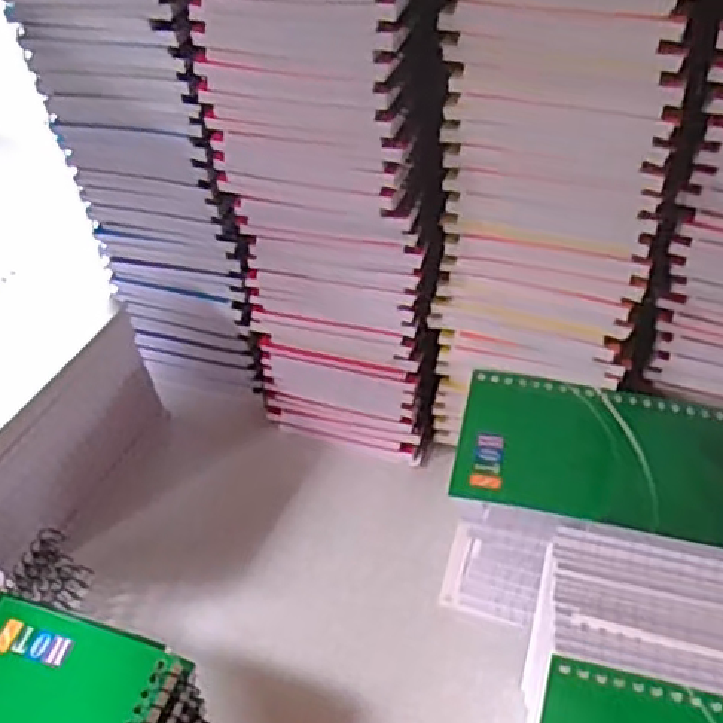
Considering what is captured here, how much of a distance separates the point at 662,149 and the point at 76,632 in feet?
0.98

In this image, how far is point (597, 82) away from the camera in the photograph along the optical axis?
31.6 cm

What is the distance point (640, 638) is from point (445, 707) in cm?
10.1

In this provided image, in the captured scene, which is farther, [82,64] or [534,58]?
[82,64]

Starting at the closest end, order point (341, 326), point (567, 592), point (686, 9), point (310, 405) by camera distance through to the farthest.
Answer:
point (686, 9) < point (567, 592) < point (341, 326) < point (310, 405)

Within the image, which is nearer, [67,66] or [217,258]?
[67,66]

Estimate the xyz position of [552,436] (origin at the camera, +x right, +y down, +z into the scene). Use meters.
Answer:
(0.087, 0.034, 0.401)

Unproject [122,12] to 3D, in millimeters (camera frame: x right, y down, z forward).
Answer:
(-101, -147, 344)

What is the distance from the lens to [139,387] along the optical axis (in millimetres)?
463

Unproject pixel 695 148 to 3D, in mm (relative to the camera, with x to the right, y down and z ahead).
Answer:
(128, -82, 330)

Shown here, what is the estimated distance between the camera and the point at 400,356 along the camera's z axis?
432mm

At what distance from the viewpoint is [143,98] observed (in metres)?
0.37

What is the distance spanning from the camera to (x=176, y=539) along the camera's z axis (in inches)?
17.78

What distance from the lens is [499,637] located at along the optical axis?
410mm

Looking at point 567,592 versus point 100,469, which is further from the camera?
point 100,469

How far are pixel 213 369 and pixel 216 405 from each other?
0.071ft

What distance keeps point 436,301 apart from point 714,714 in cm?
19.9

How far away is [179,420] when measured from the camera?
0.50 m

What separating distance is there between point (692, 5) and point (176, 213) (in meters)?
0.25

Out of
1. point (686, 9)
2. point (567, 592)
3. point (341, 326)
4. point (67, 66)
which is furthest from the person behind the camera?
point (341, 326)

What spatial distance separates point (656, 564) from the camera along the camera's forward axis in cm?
34.9

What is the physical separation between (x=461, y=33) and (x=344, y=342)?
17.2 cm

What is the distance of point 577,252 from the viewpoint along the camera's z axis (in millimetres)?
372
